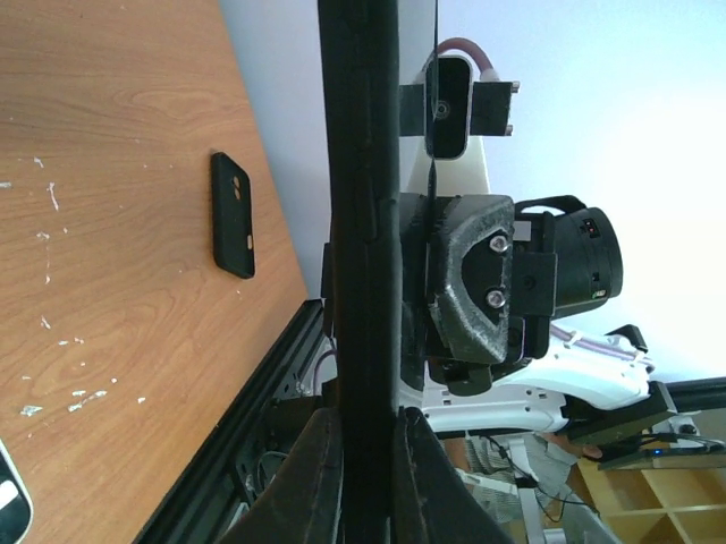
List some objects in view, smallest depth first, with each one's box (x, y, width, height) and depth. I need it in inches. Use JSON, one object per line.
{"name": "black phone case", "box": [211, 152, 44, 127], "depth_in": 21.4}
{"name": "wooden shelf", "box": [642, 469, 84, 39], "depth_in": 124.6}
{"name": "wooden shelf", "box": [583, 466, 79, 49], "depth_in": 133.0}

